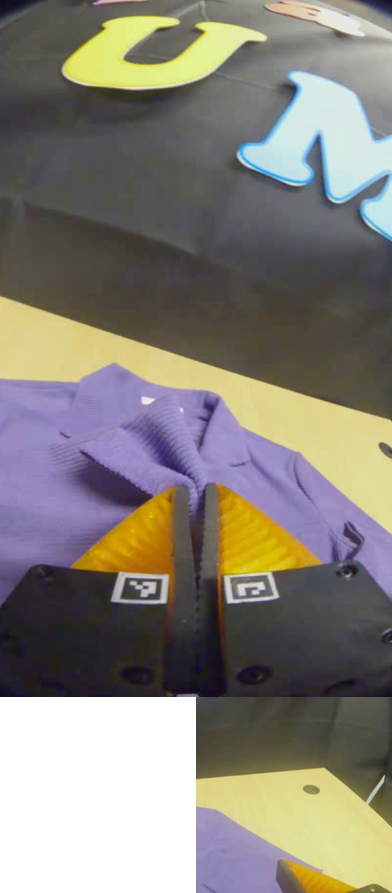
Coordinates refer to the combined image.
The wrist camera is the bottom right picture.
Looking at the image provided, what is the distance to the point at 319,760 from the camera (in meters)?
0.675

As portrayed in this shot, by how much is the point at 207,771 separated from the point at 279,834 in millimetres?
344

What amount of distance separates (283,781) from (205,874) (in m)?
0.400

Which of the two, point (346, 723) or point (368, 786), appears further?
point (368, 786)

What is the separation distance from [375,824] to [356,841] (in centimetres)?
9.5

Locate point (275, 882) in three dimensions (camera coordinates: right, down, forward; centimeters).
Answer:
(-1.8, 15.2, 25.0)

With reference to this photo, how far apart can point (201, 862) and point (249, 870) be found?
3.34 inches

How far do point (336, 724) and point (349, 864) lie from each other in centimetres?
51.5

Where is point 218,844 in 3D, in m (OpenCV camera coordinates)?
(-0.132, 0.106, 0.300)

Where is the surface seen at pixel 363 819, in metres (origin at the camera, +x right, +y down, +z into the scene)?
(0.189, 0.072, 0.450)

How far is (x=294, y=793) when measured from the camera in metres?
0.518

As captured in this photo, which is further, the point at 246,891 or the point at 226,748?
the point at 226,748

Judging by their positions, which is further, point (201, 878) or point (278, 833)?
point (278, 833)

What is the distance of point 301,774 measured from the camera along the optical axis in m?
0.632

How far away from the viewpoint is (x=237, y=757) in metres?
0.542

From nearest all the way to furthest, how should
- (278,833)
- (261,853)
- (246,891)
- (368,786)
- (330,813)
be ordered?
(246,891) < (261,853) < (278,833) < (330,813) < (368,786)

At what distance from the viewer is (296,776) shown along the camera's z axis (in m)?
0.614

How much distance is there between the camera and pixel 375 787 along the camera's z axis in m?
0.732

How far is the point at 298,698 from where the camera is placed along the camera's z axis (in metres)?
0.503

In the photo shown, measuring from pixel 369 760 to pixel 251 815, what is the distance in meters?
0.527

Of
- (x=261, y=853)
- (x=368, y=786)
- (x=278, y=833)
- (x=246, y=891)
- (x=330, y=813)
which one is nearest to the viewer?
(x=246, y=891)

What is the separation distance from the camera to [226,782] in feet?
1.717

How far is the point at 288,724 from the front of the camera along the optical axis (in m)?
0.545
